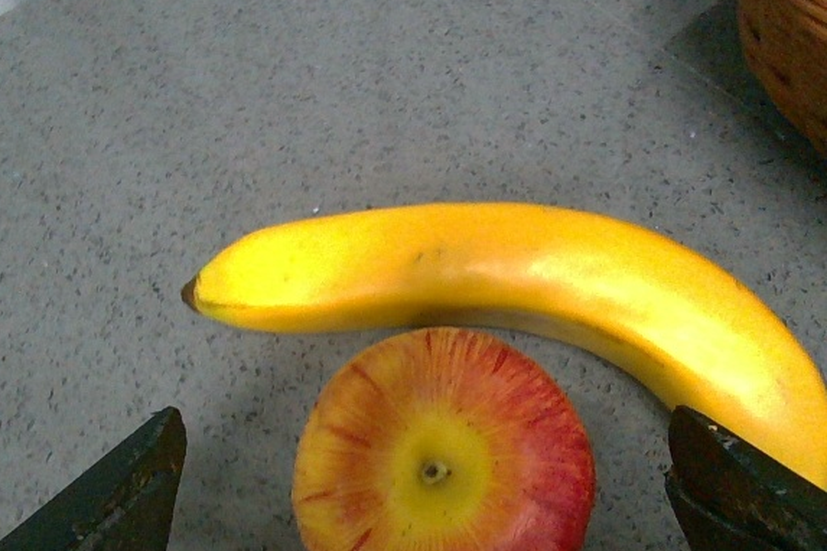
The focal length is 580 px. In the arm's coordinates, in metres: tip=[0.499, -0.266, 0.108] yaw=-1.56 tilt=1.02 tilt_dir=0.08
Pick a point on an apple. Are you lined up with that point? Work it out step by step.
Apple: pixel (445, 482)
Where the gripper would land if lowered vertically: (415, 437)
Gap right in the picture ≈ 0.005 m
Gap up in the picture ≈ -0.009 m
Picture right, in the arm's axes = (cos(yaw), sin(yaw)) = (cos(-1.56), sin(-1.56)) = (0.011, -1.000)
Picture up, in the arm's axes = (-sin(yaw), cos(yaw)) = (1.000, 0.011)
Move = gap right × picture right + gap up × picture up = 0.005 × (0.011, -1.000) + (-0.009) × (1.000, 0.011) = (-0.009, -0.005) m
Target = tip + move = (0.499, -0.266) + (-0.009, -0.005) = (0.490, -0.271) m
Distance to move = √((-0.009)² + (-0.005)²) = 0.010 m
Lined up (within 0.02 m)? 0.010 < 0.02, so yes
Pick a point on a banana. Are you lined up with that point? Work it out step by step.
Banana: pixel (510, 280)
Where the gripper would land if lowered vertically: (415, 437)
Gap right in the picture ≈ 0.027 m
Gap up in the picture ≈ 0.050 m
Picture right, in the arm's axes = (cos(yaw), sin(yaw)) = (cos(-1.56), sin(-1.56)) = (0.011, -1.000)
Picture up, in the arm's axes = (-sin(yaw), cos(yaw)) = (1.000, 0.011)
Move = gap right × picture right + gap up × picture up = 0.027 × (0.011, -1.000) + 0.050 × (1.000, 0.011) = (0.050, -0.026) m
Target = tip + move = (0.499, -0.266) + (0.050, -0.026) = (0.549, -0.292) m
Distance to move = √(0.050² + (-0.026)²) = 0.056 m
Lined up (within 0.02 m)? 0.056 ≥ 0.02, so no
